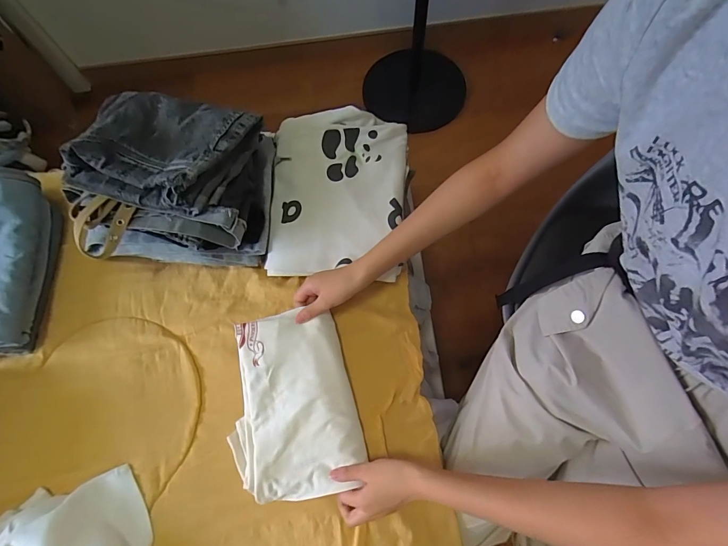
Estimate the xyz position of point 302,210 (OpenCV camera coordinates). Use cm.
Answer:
(-9.5, -9.7, 58.2)

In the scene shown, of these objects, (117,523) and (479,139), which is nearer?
(117,523)

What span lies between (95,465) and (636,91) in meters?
0.738

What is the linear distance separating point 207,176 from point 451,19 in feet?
3.437

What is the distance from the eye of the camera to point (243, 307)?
60.3 cm

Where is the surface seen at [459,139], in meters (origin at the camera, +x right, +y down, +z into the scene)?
(0.354, -0.493, 1.389)

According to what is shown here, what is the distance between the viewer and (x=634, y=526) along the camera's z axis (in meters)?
0.315

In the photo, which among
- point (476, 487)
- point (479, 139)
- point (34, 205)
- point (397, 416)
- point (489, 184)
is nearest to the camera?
point (476, 487)

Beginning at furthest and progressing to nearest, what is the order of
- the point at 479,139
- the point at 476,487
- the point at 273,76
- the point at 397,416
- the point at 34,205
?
1. the point at 479,139
2. the point at 273,76
3. the point at 34,205
4. the point at 397,416
5. the point at 476,487

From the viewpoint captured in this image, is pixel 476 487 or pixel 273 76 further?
pixel 273 76

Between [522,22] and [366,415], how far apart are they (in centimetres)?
136.5

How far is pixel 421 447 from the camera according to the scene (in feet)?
1.767

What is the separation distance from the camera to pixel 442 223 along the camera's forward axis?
19.77 inches

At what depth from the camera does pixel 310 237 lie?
1.870ft

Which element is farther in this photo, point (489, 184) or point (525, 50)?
point (525, 50)

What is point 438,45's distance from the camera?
4.003 ft

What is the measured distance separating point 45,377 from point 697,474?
860 mm

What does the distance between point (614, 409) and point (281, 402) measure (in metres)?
0.413

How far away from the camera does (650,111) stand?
0.270m

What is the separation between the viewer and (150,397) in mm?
556

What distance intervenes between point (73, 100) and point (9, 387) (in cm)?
117.5

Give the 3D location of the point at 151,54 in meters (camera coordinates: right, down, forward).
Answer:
(-0.731, -0.751, 1.297)

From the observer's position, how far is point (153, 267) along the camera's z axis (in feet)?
2.044
